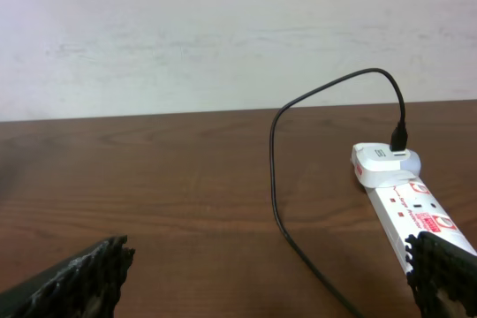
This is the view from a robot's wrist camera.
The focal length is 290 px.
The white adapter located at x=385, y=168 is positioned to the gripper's right.
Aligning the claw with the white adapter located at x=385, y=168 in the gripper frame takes 5.5 inches to the right and 3.0 inches down.
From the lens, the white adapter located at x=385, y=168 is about 12.9 inches away.
